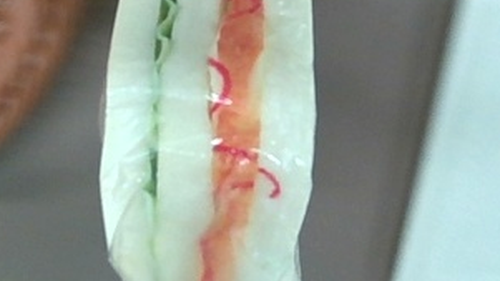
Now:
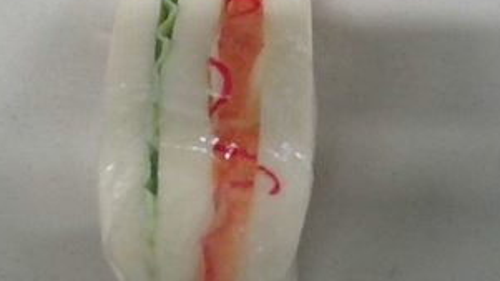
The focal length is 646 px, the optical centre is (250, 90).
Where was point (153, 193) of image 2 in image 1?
moved
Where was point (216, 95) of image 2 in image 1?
moved
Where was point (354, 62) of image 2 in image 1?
out of view
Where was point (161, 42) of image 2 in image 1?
moved
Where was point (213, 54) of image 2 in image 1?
moved
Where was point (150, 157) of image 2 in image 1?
moved
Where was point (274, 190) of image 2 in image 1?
moved
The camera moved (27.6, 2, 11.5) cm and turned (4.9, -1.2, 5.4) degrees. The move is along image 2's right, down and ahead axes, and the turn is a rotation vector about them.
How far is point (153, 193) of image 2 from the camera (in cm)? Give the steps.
Same point in image 1: it moved, so can't triangulate
Depth ≈ 12.9 cm
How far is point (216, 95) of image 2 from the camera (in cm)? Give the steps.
Same point in image 1: it moved, so can't triangulate
Depth ≈ 13.7 cm
